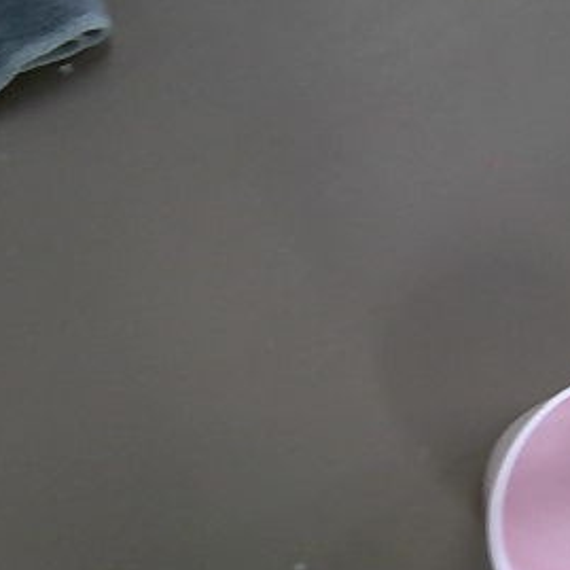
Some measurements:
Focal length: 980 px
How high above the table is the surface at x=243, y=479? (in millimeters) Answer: 0 millimetres
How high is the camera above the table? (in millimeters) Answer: 331 millimetres
